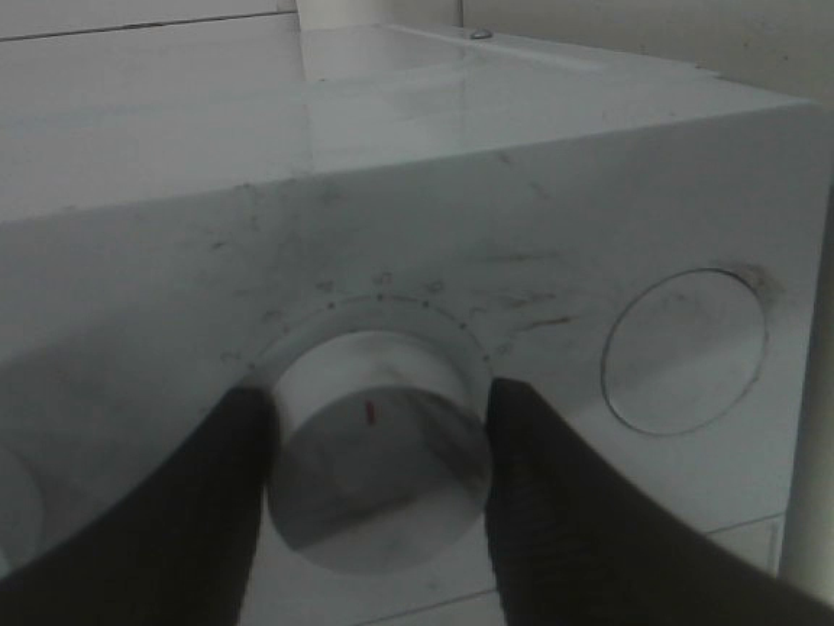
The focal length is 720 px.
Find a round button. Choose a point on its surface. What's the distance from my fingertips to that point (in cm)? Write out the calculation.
Where the fingertips would meet: at (371, 437), depth ≈ 12.0 cm
Round button: at (682, 351), depth ≈ 13.9 cm
Forward = object depth − fingertip depth = 13.9 − 12.0 = 1.9 cm
Right of the fingertips ≈ 5.9 cm
Down from the fingertips ≈ -1.2 cm
Straight-line distance = √(forward² + right² + down²) = √(1.9² + 5.9² + (-1.2)²) = 6.3 cm
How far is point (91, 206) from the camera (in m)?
0.109
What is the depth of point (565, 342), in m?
0.132
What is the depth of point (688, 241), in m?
0.132
